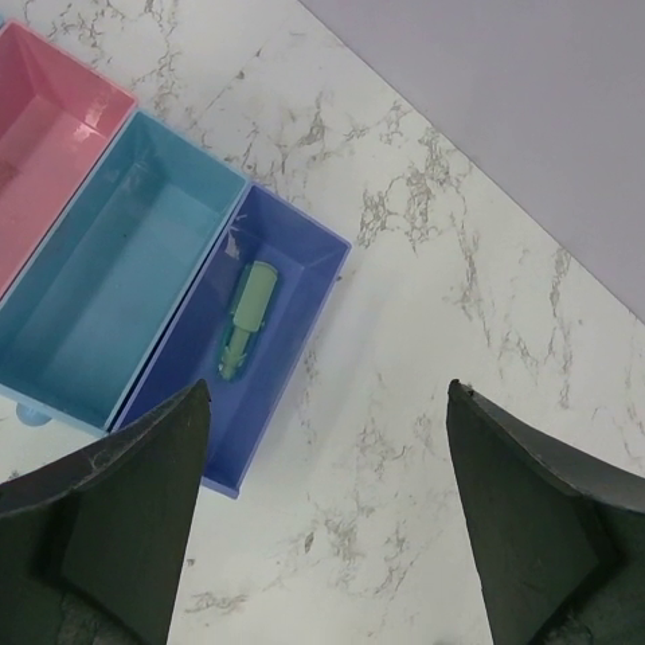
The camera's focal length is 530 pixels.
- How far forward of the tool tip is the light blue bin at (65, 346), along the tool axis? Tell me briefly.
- 11.9 centimetres ahead.
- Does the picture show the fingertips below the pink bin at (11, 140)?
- Yes.
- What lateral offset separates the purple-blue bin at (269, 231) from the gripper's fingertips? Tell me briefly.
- Roughly 4.1 centimetres to the left.
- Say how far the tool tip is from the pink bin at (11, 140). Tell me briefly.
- Around 30.0 centimetres to the pink bin at (11, 140).
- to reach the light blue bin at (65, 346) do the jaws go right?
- no
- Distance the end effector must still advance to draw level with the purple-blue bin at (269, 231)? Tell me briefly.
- 20.2 centimetres in the pointing direction.
